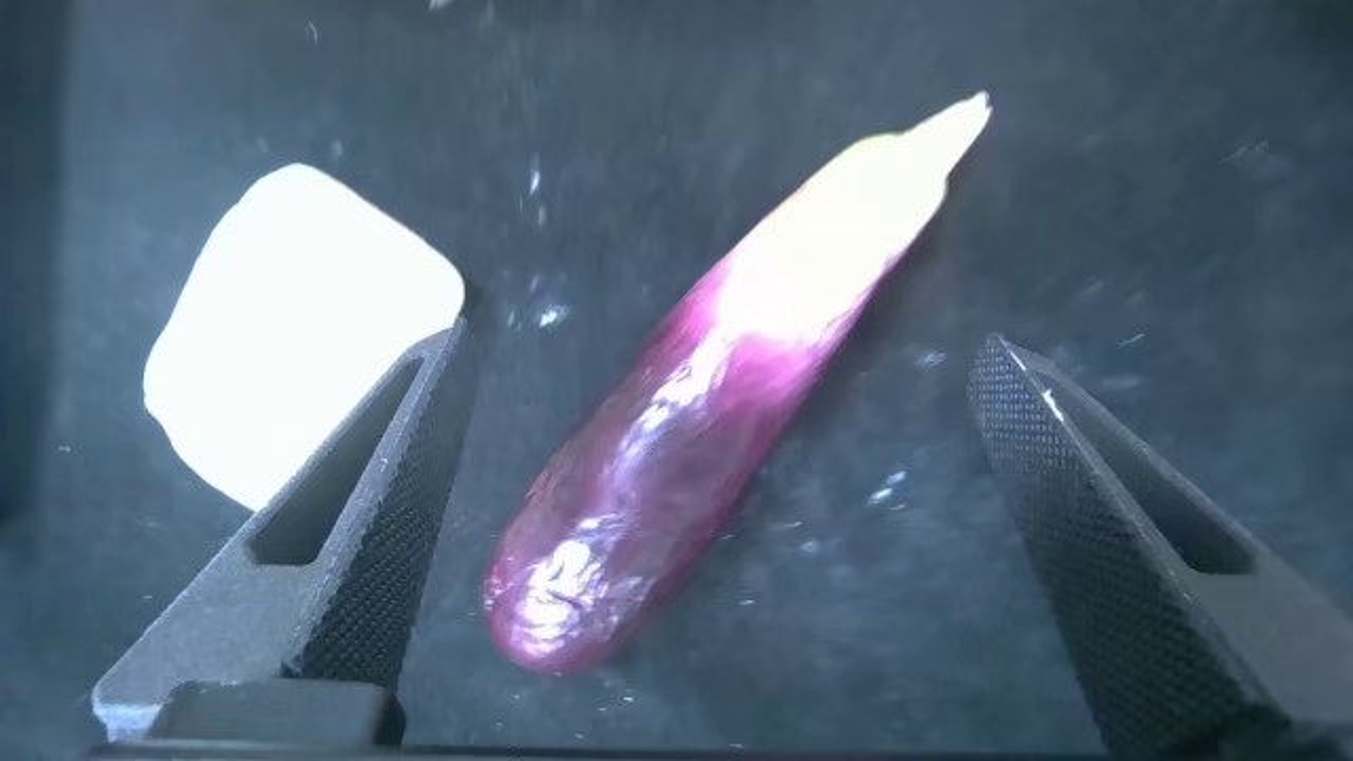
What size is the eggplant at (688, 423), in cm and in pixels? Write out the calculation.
Actual size ≈ 15.8 cm
Opposite edges: (510, 658), (915, 127)
Size in the image = √((915 − 510)² + (658 − 127)²) = 668 px
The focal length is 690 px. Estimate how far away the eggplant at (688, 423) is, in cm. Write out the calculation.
Distance from the camera = focal length × actual size / size in the image = 690 × 15.8 / 668 = 16.3 cm
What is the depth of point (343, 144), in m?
0.189
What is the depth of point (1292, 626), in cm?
7.2
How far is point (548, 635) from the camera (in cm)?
16.2
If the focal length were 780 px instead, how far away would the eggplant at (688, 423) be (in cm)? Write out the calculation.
Distance from the camera = focal length × actual size / size in the image = 780 × 15.8 / 668 = 18.4 cm
